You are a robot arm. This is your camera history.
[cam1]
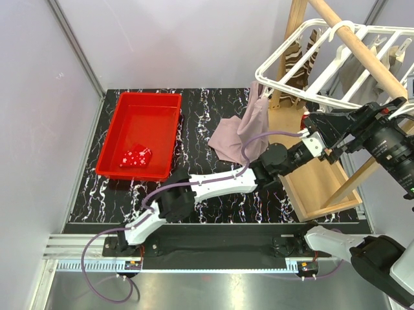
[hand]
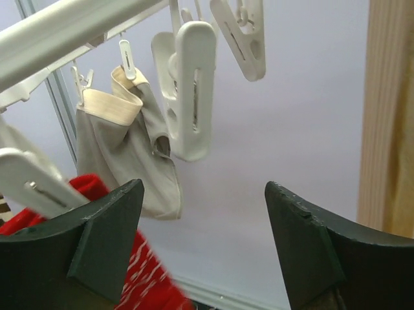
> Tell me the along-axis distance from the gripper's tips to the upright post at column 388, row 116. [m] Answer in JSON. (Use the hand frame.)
{"answer_m": 0.011}
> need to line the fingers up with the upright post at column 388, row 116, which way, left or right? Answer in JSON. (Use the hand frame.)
{"answer": "right"}
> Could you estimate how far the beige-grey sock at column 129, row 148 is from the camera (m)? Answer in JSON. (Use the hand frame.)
{"answer_m": 0.356}
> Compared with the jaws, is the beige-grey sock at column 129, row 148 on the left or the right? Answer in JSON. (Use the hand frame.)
{"answer": "left"}
